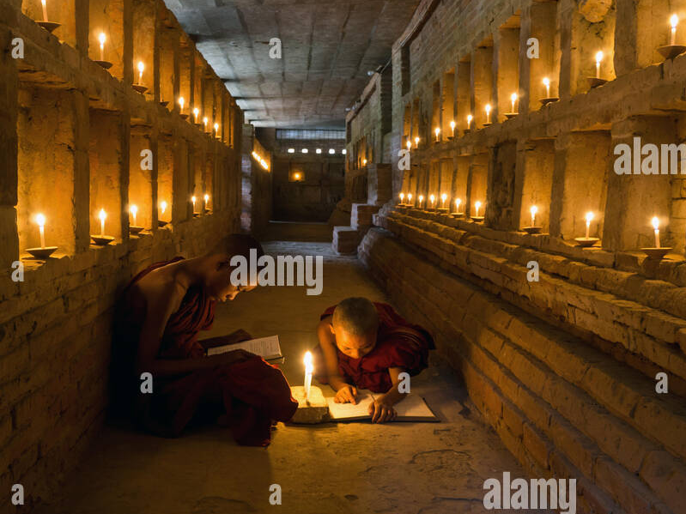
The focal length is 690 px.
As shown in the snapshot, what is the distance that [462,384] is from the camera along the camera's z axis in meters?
7.33

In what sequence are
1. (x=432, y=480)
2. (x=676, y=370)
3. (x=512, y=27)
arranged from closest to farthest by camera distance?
(x=676, y=370) < (x=432, y=480) < (x=512, y=27)

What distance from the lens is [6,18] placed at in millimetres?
3996

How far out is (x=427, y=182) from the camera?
13.3 metres

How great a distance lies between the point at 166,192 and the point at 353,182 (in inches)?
634

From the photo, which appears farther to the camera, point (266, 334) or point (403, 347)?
point (266, 334)

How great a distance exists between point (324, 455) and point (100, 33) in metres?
4.43

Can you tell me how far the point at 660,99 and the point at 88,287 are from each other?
444cm

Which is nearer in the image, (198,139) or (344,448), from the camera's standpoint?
(344,448)

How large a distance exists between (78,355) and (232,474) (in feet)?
5.08

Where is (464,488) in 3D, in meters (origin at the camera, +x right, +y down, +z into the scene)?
(0.87, 1.67, 4.97)

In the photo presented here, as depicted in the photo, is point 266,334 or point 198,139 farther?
point 198,139

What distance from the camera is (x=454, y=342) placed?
8.00m

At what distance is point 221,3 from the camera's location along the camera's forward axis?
13.2 metres

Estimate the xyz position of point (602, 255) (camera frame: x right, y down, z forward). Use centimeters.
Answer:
(197, 0, 554)

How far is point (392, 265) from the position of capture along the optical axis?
42.4ft

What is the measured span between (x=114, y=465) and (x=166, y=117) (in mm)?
5190

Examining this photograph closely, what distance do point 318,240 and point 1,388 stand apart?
20.3 m

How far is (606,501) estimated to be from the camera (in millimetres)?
3934

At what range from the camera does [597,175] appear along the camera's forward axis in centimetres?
646

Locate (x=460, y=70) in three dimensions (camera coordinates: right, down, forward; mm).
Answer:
(1756, -2807, 10999)

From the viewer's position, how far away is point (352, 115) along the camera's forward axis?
89.4 feet

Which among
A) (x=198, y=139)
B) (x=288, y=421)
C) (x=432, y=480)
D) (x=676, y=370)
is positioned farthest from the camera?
(x=198, y=139)
